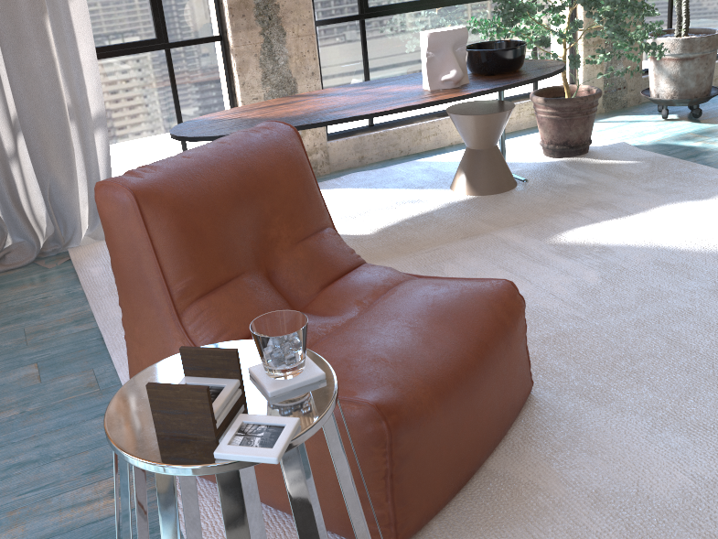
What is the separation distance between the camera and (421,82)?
3.90 meters

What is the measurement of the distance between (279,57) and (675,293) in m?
2.38

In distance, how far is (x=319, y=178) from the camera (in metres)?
4.46

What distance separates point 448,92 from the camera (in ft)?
11.8

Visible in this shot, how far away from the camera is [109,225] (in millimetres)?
1930

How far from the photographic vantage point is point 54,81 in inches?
137

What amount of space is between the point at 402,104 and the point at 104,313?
4.93ft

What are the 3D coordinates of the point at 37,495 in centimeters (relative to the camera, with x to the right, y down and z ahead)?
(-82, 57, 207)

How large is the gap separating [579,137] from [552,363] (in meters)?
2.20

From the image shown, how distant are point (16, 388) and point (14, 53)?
1.57m

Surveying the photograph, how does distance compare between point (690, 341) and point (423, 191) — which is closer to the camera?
point (690, 341)

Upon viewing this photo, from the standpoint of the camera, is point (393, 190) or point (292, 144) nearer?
point (292, 144)

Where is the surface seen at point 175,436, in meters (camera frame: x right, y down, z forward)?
(-0.26, 0.24, 1.16)

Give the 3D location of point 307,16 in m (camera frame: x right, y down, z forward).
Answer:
(-0.27, -1.32, 4.20)

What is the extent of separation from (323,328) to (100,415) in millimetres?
829

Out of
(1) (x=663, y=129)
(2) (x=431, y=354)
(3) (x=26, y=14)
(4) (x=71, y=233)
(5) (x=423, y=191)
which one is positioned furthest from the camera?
(1) (x=663, y=129)

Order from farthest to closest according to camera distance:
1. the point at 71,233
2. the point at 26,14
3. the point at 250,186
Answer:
the point at 71,233, the point at 26,14, the point at 250,186

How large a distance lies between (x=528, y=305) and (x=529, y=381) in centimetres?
61

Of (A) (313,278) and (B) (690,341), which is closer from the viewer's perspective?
(A) (313,278)

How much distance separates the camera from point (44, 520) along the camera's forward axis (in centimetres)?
198

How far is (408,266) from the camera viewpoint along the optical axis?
3168 mm

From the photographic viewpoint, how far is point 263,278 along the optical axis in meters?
2.13

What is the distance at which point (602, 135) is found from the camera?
4728 millimetres
